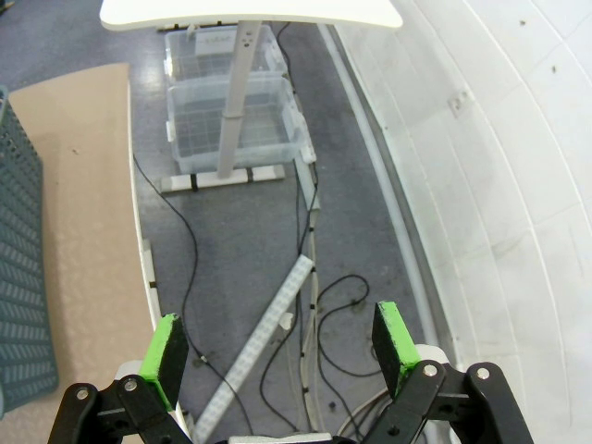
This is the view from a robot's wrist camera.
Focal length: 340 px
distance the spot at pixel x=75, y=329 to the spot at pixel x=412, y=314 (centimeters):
129
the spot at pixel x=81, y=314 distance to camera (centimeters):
29
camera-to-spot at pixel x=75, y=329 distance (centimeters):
28
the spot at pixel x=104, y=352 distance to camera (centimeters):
28
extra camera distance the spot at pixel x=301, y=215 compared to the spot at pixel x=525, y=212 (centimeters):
49
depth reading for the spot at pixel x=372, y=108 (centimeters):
155
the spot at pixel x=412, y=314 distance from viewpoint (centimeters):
133
